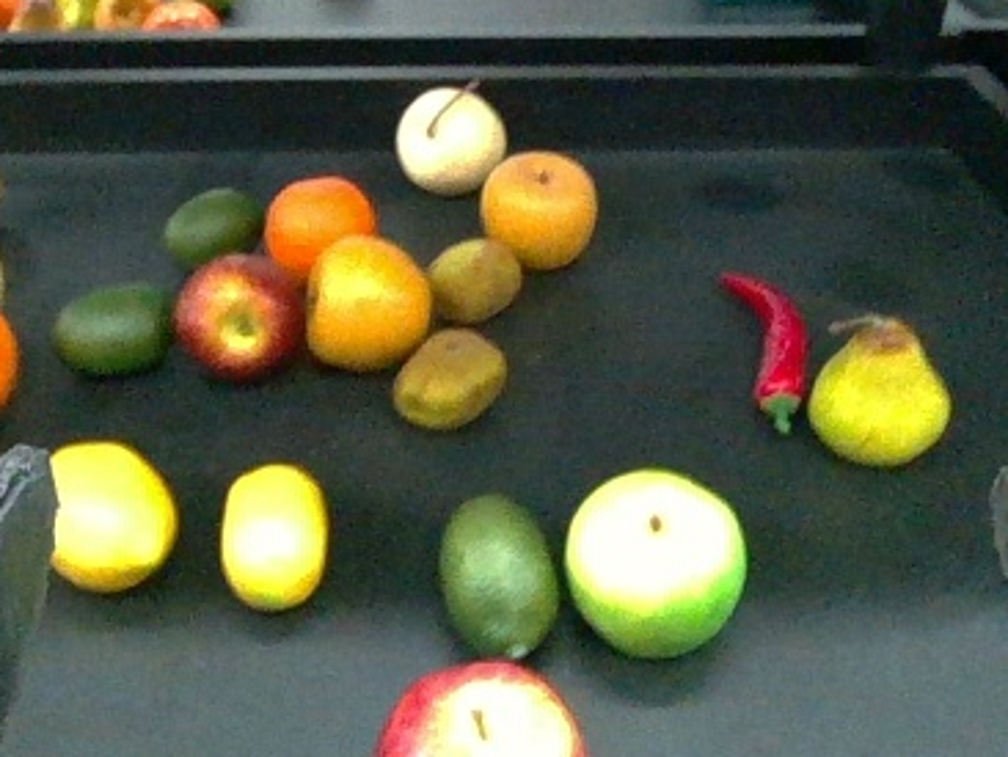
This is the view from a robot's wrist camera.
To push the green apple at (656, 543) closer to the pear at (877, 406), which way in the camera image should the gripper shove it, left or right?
Right

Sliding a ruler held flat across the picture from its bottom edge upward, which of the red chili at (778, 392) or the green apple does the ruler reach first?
The green apple

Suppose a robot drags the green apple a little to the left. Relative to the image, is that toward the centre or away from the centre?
Toward the centre

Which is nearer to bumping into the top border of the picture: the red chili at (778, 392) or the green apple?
The red chili

